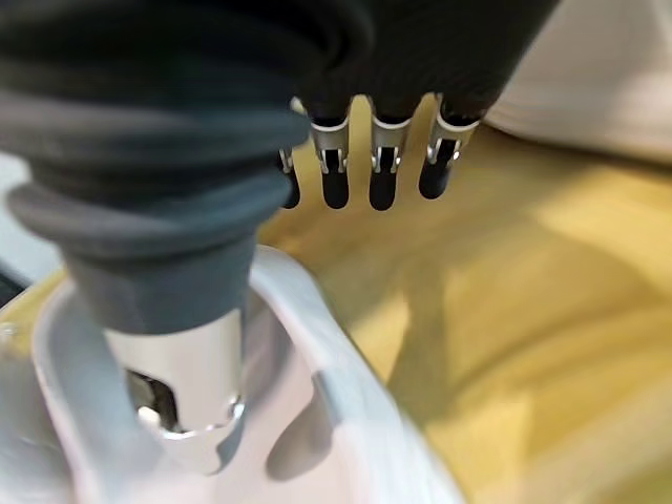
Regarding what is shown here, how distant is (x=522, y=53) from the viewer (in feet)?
0.209

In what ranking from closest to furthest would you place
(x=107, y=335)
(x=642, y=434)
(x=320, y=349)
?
(x=107, y=335)
(x=642, y=434)
(x=320, y=349)

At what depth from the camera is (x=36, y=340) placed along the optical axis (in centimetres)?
15.3

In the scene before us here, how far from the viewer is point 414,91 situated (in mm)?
71

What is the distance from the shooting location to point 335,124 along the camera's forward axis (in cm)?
11.9

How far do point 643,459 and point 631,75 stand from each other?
7.15 inches

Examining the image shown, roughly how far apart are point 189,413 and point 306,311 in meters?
0.100

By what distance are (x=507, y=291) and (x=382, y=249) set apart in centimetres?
7.4

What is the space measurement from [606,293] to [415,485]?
0.103 meters

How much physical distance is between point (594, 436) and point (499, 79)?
101 mm

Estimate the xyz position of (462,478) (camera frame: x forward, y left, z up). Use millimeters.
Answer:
(109, -46, -68)

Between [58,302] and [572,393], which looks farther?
[58,302]

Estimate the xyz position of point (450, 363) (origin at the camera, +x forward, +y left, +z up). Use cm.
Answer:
(13.6, -5.3, -3.9)

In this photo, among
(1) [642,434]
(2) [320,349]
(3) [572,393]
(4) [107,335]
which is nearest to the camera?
(4) [107,335]

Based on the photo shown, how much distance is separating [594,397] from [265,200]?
123 millimetres

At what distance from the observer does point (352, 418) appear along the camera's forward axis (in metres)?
0.120

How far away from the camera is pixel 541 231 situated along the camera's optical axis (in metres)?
0.163

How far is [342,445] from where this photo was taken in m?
0.114

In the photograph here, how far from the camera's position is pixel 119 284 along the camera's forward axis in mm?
47

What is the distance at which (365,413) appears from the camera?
123 mm

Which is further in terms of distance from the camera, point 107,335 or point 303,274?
point 303,274

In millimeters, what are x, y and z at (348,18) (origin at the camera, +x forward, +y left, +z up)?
(48, -4, 37)

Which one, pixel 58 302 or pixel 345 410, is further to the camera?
pixel 58 302
